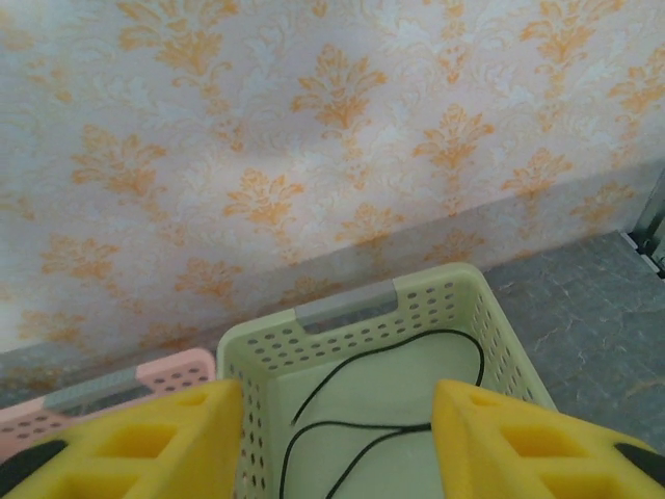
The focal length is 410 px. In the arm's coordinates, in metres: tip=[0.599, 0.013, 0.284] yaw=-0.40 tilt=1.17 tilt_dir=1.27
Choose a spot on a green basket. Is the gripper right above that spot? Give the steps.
Green basket: at (283, 352)
Where the gripper would land: below the image
Offset right in the image ≈ -0.099 m
Offset up in the image ≈ 0.121 m
Image right, in the arm's axes = (cos(yaw), sin(yaw)) = (cos(-0.40), sin(-0.40)) = (0.921, -0.389)
Image up, in the arm's axes = (-sin(yaw), cos(yaw)) = (0.389, 0.921)
Move = offset right * image right + offset up * image up = -0.099 * (0.921, -0.389) + 0.121 * (0.389, 0.921) = (-0.044, 0.150) m
Goal = tip + move = (0.599, 0.013) + (-0.044, 0.150) = (0.555, 0.163) m
Length of the move = sqrt((-0.044)^2 + 0.150^2) = 0.156 m
Lined up (within 0.02 m)? 0.156 >= 0.02, so no
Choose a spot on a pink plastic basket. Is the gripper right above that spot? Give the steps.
Pink plastic basket: at (26, 421)
Where the gripper would land: below the image
Offset right in the image ≈ -0.298 m
Offset up in the image ≈ 0.068 m
Image right, in the arm's axes = (cos(yaw), sin(yaw)) = (cos(-0.40), sin(-0.40)) = (0.921, -0.389)
Image up, in the arm's axes = (-sin(yaw), cos(yaw)) = (0.389, 0.921)
Move = offset right * image right + offset up * image up = -0.298 * (0.921, -0.389) + 0.068 * (0.389, 0.921) = (-0.248, 0.179) m
Goal = tip + move = (0.599, 0.013) + (-0.248, 0.179) = (0.351, 0.192) m
Length of the move = sqrt((-0.248)^2 + 0.179^2) = 0.306 m
Lined up (within 0.02 m)? 0.306 >= 0.02, so no
